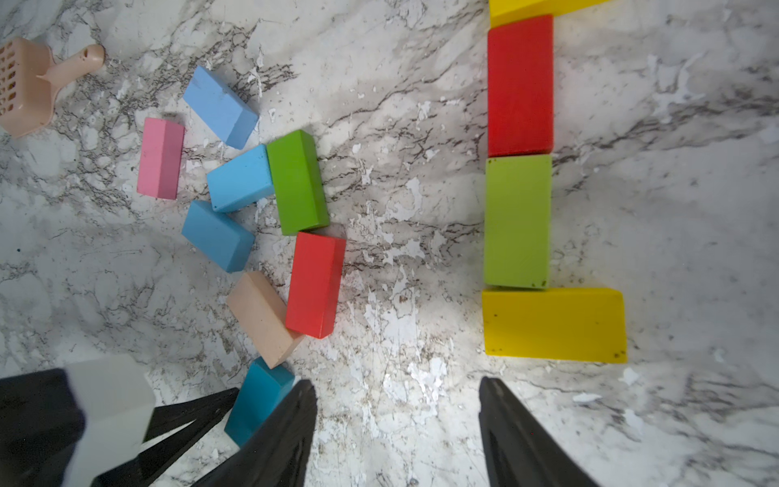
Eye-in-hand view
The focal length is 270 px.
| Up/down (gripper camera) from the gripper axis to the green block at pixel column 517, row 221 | Up. |
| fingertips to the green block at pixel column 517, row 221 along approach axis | 6 centimeters. |
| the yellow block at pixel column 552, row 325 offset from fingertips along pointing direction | 4 centimeters. |
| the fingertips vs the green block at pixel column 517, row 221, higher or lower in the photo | Lower. |
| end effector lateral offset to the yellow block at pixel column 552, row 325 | Right 8 centimeters. |
